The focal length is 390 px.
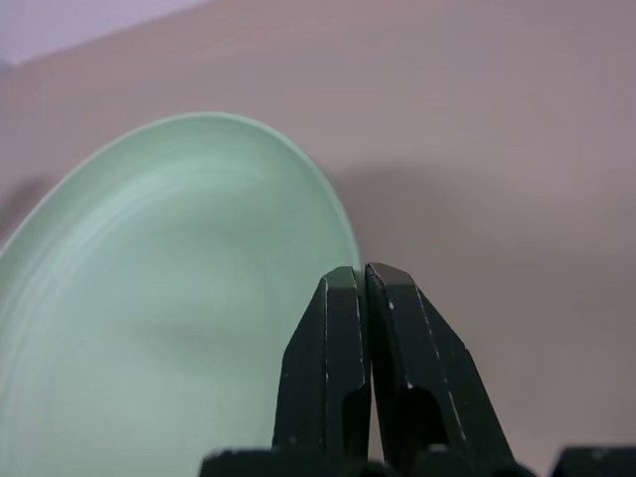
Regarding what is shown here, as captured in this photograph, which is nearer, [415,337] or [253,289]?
[415,337]

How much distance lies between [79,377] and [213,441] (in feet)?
0.258

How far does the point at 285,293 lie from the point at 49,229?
0.415 ft

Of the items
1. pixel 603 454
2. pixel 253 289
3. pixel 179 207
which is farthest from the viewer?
pixel 179 207

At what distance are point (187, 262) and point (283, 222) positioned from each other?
0.046m

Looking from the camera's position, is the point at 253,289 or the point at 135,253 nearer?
the point at 253,289

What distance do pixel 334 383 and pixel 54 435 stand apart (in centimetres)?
15.2

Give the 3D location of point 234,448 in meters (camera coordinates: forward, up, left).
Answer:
(0.111, -0.060, 0.022)

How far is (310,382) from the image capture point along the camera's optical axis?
0.206 feet

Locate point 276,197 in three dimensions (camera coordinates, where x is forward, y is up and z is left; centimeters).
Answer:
(14.7, 1.6, 1.3)

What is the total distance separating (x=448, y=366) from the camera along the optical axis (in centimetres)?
6.5

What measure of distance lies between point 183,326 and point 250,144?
0.075 metres

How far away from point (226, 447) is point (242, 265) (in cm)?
5.9

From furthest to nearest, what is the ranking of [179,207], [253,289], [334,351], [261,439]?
1. [179,207]
2. [253,289]
3. [261,439]
4. [334,351]

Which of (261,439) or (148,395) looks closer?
(261,439)

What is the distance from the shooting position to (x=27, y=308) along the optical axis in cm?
17.7

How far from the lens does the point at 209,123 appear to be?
0.535ft

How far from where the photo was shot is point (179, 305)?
0.151m

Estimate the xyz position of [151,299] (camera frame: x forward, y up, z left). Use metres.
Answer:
(0.159, -0.025, 0.065)

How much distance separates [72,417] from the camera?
0.155m

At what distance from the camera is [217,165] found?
163mm

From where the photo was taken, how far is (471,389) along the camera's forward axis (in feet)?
0.205

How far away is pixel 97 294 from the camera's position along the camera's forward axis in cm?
17.5
